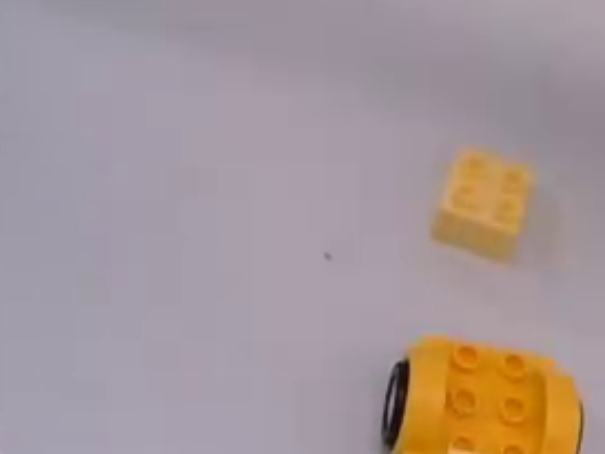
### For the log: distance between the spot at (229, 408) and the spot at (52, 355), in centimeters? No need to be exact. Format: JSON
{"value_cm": 6}

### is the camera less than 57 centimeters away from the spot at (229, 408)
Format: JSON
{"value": true}

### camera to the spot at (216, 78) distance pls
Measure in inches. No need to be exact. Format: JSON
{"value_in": 15}

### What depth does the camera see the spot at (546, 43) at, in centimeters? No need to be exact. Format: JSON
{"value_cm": 42}

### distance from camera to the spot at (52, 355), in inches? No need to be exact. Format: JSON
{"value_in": 11}

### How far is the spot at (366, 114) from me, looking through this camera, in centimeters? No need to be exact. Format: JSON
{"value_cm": 38}

